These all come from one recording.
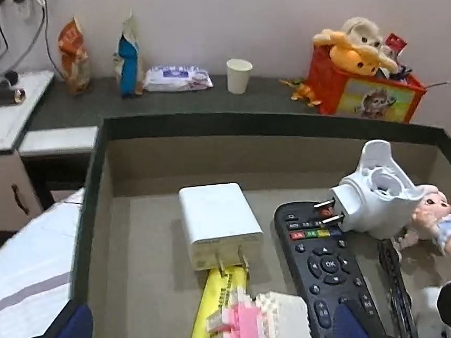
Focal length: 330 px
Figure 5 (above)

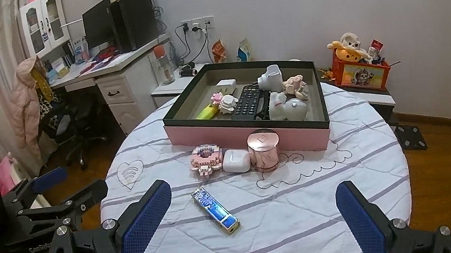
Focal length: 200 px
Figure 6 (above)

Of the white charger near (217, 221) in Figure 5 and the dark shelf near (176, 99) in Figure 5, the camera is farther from the dark shelf.
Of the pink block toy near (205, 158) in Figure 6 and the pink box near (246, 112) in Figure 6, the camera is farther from the pink box.
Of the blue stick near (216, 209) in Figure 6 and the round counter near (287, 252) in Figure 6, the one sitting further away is the blue stick.
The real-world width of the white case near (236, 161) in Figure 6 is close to 4.2 cm.
